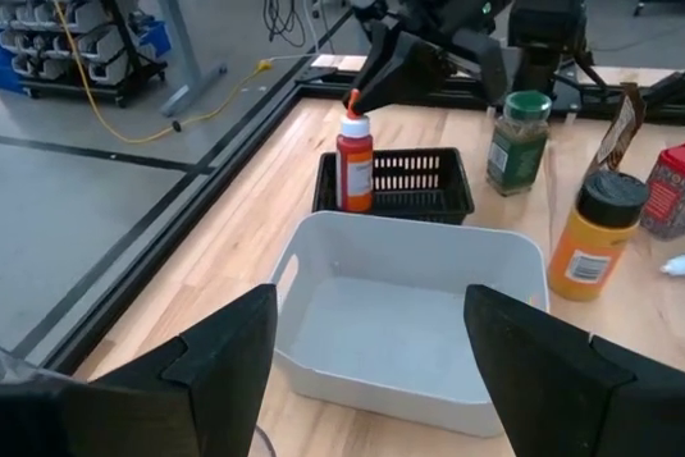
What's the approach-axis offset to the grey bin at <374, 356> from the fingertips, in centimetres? 19.4 cm in the pointing direction.
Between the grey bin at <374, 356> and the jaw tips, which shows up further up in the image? The jaw tips are further up in the image.
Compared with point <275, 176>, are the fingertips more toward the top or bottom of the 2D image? The fingertips are nearer the bottom of the 2D image than point <275, 176>.
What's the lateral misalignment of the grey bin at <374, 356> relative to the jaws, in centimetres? 2.1 cm right or so.
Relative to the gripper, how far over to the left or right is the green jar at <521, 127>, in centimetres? Looks like 18.0 cm right.
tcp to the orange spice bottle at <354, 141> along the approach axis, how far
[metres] About 0.280 m along the axis.
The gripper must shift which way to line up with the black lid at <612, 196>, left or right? Right, that's it.
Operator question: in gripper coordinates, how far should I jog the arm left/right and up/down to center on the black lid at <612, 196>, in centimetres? Move 19.2 cm right and 2.1 cm down.
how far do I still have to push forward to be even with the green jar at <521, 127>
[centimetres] About 34.1 cm.
